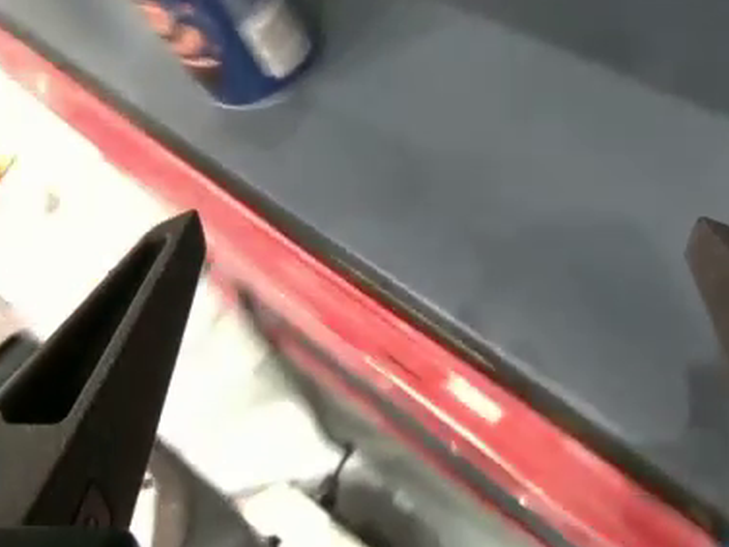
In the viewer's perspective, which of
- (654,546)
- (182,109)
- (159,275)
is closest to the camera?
(159,275)

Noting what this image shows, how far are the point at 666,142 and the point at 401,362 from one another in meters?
0.151

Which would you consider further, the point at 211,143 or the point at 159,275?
the point at 211,143

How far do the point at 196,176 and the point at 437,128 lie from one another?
12.2 centimetres

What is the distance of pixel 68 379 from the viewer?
0.285ft

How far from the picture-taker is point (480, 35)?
313mm

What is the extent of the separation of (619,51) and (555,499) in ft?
0.671

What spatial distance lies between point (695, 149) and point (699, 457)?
127 millimetres

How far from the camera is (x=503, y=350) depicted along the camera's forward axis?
0.249 m

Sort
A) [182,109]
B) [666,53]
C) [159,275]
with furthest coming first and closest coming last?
[182,109], [666,53], [159,275]

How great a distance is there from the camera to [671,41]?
0.281 m

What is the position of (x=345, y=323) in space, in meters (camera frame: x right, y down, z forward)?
(-0.009, 0.023, 0.296)

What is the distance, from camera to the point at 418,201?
0.286 meters

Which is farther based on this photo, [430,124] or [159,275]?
[430,124]

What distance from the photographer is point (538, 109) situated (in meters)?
0.287

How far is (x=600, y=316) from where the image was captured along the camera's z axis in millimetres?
244

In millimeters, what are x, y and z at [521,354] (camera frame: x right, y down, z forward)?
(62, 32, 247)

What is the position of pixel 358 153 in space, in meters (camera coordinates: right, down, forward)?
(-0.003, -0.058, 0.304)

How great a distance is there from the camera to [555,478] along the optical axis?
25.0 centimetres

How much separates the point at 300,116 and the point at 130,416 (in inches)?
9.89

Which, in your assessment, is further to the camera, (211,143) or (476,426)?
(211,143)

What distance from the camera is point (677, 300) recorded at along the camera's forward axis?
0.779 feet

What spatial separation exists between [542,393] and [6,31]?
1.340ft
